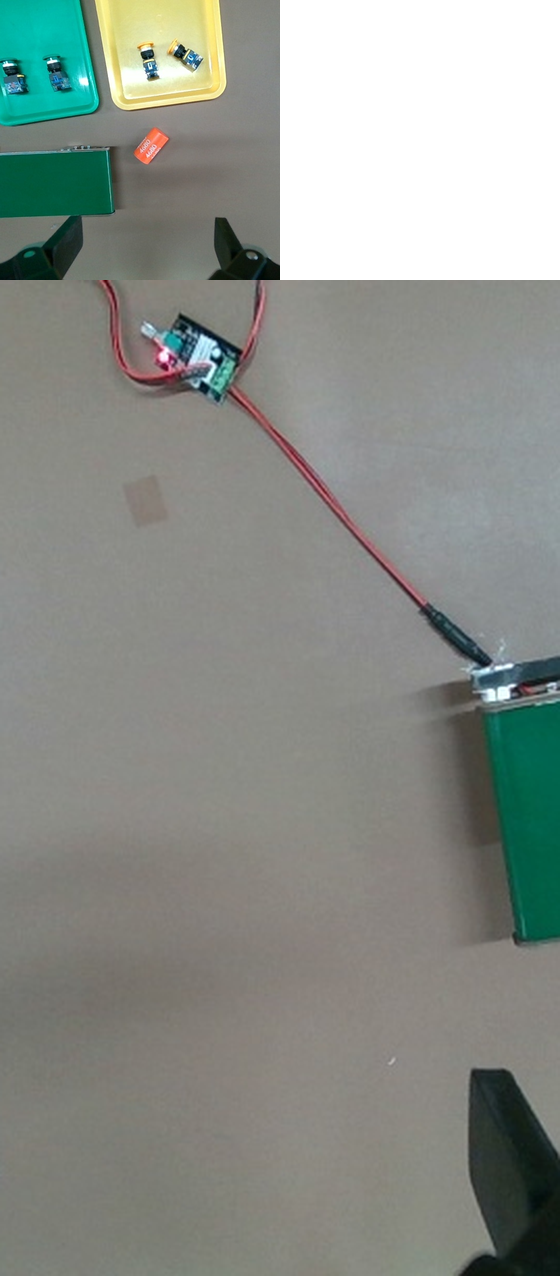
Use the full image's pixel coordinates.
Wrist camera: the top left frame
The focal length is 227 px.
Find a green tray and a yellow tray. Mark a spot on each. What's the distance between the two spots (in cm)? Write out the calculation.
Green tray: at (35, 110), depth ≈ 54.7 cm
Yellow tray: at (169, 97), depth ≈ 53.3 cm
Offset across the image ≈ 33.0 cm
Depth offset = 54.7 − 53.3 = 1.4 cm
Distance = √(offset across the image² + depth offset²) = √(33.0² + 1.4²) = 33.0 cm
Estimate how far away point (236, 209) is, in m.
0.59
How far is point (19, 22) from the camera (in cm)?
51.4
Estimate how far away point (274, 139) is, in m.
0.56
